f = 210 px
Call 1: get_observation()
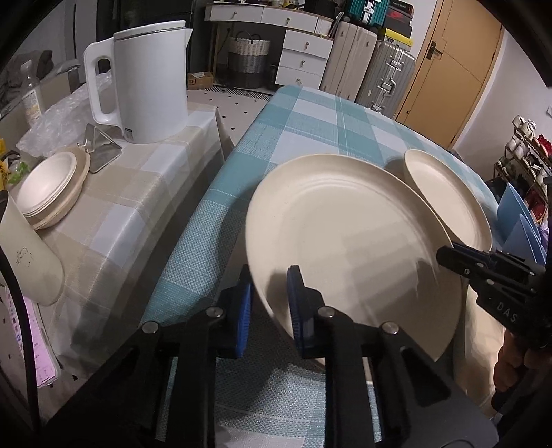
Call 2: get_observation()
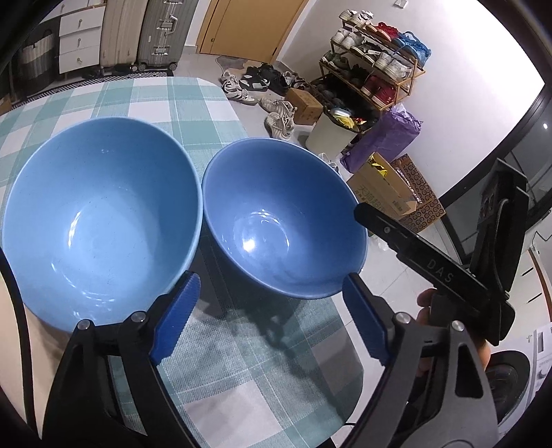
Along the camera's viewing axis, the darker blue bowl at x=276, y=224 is 298 mm out.
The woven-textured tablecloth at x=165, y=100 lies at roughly 368 mm from the camera.
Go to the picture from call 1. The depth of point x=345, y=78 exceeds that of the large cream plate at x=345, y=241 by 1255 mm.
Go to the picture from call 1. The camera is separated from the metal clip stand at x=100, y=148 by 343 mm.
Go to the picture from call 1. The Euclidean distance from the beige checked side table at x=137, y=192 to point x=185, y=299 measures 251 mm.
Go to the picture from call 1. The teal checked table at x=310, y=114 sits 356 mm from the camera.
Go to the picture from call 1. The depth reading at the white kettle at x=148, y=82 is 294 mm.
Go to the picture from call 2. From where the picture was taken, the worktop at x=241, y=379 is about 186 mm away.
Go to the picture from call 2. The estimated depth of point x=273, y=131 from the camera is 1394 mm.
